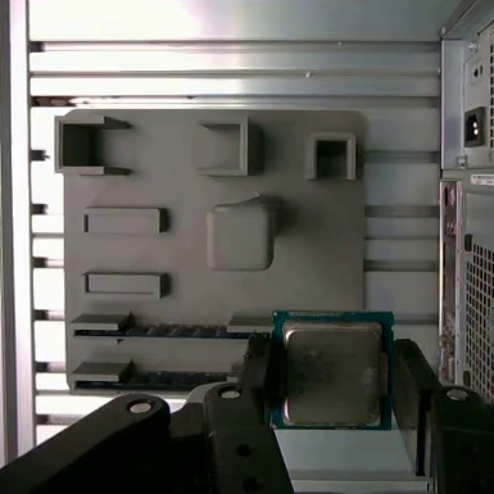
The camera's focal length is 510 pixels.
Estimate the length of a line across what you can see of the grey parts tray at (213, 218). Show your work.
Real size ≈ 21.7 cm
Edges: (64, 243), (363, 240)
Apparent size = √((363 - 64)² + (243 - 240)²) = 299 px
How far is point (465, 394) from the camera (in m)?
0.111
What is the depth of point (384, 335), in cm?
15.8
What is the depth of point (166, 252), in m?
0.367
